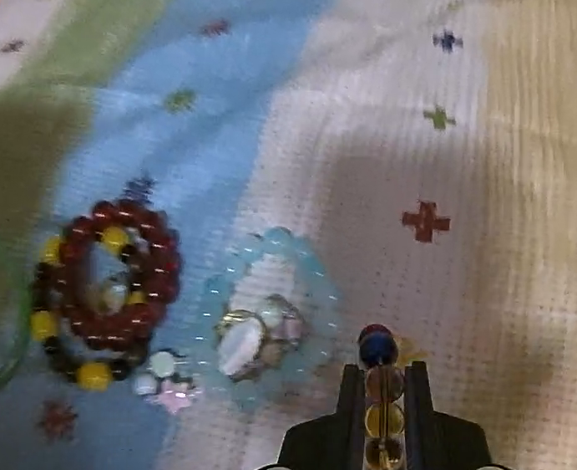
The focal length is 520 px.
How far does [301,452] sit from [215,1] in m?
0.307

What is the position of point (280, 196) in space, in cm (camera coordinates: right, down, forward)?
(-0.4, -1.7, 23.1)

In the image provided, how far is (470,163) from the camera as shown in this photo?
222 mm

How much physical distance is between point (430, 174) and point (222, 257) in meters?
0.099

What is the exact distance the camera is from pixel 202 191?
0.795ft

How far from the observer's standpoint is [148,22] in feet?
1.056

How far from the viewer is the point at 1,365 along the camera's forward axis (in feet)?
0.711

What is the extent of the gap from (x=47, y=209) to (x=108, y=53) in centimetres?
11.7

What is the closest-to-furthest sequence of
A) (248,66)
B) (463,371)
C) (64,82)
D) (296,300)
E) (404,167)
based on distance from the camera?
(463,371) < (296,300) < (404,167) < (248,66) < (64,82)

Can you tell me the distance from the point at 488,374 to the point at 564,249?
0.066m

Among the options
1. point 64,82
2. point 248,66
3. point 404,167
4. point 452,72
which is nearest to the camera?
point 404,167

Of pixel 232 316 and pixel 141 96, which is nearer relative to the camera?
pixel 232 316

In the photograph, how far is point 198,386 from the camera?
198 mm

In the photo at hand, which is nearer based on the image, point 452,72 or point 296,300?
point 296,300

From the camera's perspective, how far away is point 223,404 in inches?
7.57

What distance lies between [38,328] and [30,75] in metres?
0.192

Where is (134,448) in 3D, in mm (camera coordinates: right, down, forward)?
(-66, 84, 190)

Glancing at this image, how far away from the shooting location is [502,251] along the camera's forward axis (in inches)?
7.84

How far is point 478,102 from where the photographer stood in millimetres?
238

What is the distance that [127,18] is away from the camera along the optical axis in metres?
0.328

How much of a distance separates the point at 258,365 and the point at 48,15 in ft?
1.093

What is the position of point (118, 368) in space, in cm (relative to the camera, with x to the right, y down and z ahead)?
(-7.5, 5.5, 20.7)

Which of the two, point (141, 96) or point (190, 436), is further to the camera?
point (141, 96)
